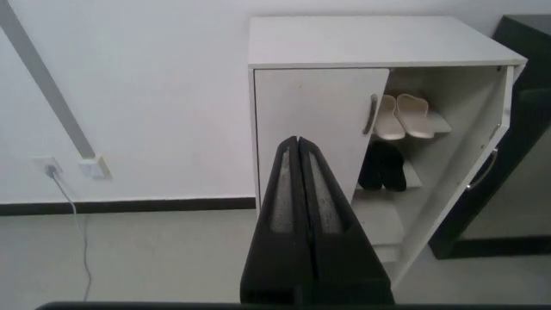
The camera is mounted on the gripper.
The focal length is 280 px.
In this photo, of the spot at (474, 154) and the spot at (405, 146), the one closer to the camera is the spot at (474, 154).
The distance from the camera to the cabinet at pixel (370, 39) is 53.5 cm.
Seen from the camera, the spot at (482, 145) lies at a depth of 57.8 cm.
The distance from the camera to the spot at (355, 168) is 62.5 cm.
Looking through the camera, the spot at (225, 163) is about 94.5 cm away.
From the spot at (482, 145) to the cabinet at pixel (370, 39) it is 31.8 cm.
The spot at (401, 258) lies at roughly 91.7 cm from the camera.
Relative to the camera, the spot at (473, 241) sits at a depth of 91.8 cm.
